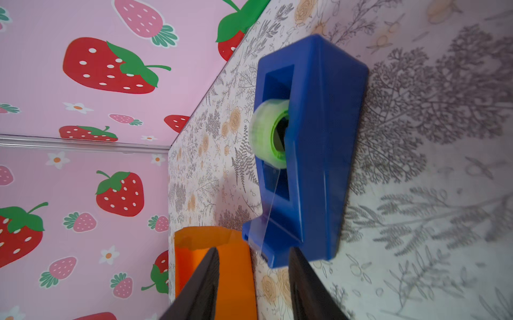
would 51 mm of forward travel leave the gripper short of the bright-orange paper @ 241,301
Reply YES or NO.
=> YES
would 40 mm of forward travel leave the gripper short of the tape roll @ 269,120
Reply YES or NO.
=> YES
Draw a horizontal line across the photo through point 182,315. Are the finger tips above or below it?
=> In the photo, the finger tips are above point 182,315.
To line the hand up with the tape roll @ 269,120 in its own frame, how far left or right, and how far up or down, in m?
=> The gripper should go 0.012 m right and 0.054 m up.
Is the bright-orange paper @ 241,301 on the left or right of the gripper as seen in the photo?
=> Easy: left.
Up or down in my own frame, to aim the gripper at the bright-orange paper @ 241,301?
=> It's down.
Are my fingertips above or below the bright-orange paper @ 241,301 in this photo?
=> In the photo, the fingertips are above the bright-orange paper @ 241,301.
